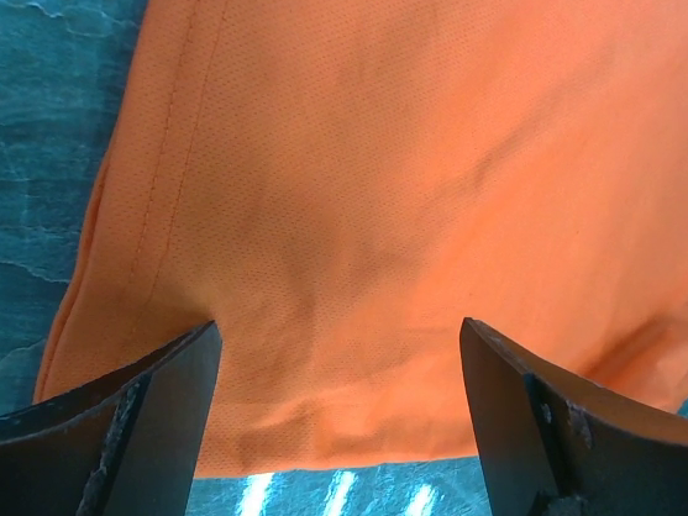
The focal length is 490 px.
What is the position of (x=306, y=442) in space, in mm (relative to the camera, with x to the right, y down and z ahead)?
(-14, 72, 187)

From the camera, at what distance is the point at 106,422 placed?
78mm

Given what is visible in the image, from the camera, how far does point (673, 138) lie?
0.266 m

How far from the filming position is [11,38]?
0.334 feet

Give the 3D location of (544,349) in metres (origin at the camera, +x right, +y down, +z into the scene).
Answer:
(0.113, 0.052, 0.271)

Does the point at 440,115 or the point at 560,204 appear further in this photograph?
the point at 560,204

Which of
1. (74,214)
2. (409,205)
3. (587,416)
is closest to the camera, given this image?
(587,416)

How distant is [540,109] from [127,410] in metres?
0.183

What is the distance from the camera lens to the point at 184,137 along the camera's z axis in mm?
126

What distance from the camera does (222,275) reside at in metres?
0.146

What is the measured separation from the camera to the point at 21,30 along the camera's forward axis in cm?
10.2

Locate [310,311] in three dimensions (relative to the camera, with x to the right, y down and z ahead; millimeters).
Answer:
(-12, 19, 169)

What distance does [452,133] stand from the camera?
175mm

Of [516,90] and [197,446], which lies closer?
[197,446]

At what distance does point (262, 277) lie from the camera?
0.154 m

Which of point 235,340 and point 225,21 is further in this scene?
point 235,340

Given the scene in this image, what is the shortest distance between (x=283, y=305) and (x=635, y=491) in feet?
0.387

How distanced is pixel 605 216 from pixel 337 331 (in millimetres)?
168

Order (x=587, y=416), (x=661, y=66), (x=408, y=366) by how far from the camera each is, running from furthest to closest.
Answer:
(x=661, y=66) → (x=408, y=366) → (x=587, y=416)

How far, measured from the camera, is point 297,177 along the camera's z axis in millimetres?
148

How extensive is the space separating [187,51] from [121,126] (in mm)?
24

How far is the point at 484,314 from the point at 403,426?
0.065 metres

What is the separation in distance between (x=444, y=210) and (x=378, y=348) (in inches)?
2.40
